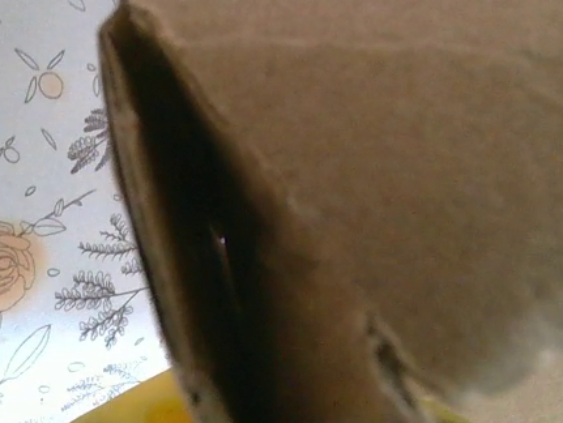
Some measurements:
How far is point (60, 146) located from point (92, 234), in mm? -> ~35 millimetres
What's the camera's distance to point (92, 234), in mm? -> ~189 millimetres
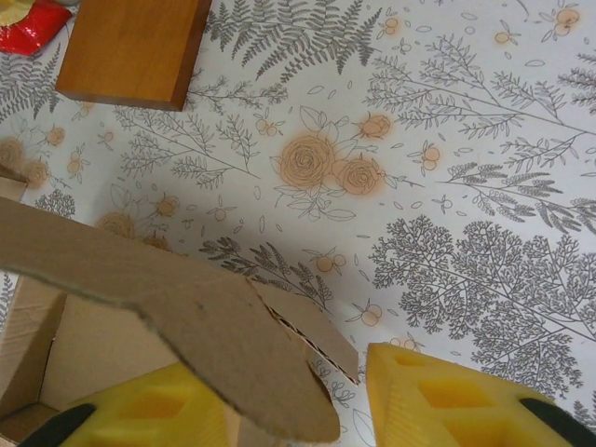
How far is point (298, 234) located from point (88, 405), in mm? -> ~207 millimetres
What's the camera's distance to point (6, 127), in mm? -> ~347 millimetres
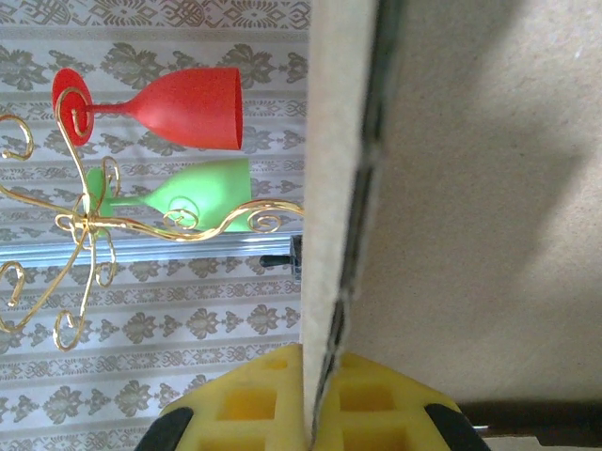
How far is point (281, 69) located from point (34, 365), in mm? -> ~780 millimetres
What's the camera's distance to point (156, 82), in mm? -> ~356 millimetres
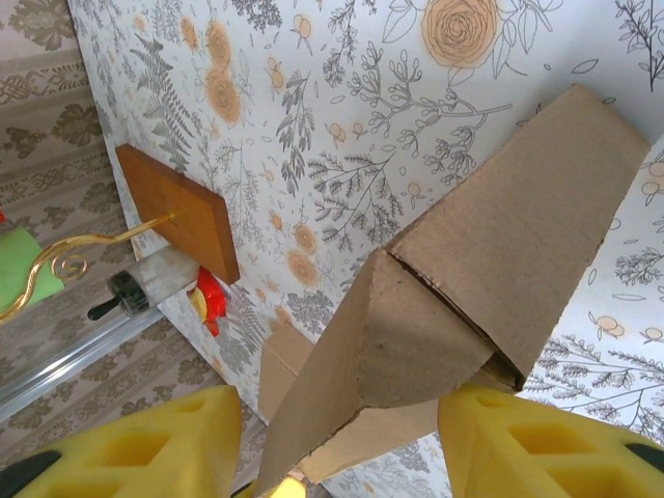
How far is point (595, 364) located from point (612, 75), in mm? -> ~163 millimetres
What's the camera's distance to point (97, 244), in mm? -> ~726 millimetres
